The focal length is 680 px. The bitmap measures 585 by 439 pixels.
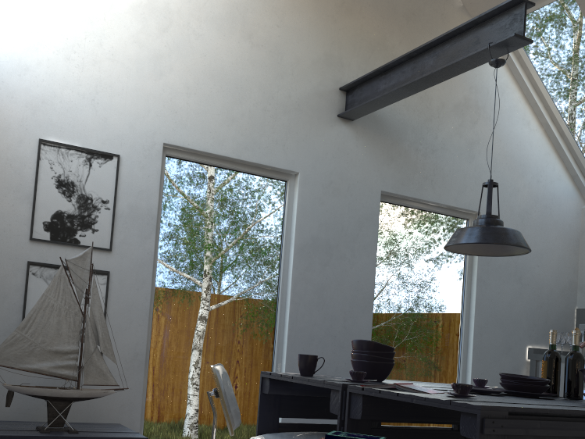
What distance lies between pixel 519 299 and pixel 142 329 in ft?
10.5

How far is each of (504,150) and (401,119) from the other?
1.07 metres

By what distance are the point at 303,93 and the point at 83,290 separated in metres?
2.19

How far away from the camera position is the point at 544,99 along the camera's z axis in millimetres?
5940

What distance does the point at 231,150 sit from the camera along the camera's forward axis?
14.8 feet

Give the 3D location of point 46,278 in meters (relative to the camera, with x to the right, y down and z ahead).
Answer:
(-1.40, 0.33, 3.80)

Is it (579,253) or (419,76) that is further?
(579,253)

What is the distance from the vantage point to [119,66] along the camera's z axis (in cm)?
421

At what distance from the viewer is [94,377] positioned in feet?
11.2

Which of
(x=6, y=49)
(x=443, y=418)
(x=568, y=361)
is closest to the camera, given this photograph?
(x=443, y=418)

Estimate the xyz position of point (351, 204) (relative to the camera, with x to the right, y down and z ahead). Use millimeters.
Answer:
(423, -102, 4950)

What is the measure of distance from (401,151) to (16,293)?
2949mm

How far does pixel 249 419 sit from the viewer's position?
443 centimetres

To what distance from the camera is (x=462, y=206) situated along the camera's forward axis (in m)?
5.48

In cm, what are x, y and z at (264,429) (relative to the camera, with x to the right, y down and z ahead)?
(-16, 112, 355)

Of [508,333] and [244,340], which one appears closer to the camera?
[244,340]

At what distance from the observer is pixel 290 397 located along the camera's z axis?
366 centimetres

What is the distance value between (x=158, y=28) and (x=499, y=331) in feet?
11.2

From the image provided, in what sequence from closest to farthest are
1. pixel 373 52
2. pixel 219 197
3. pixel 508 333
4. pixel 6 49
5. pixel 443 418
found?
pixel 443 418 < pixel 6 49 < pixel 219 197 < pixel 373 52 < pixel 508 333

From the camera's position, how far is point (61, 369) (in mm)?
3347

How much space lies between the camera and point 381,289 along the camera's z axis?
16.7ft

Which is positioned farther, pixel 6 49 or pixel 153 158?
pixel 153 158

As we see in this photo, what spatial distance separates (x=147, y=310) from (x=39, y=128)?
3.98ft
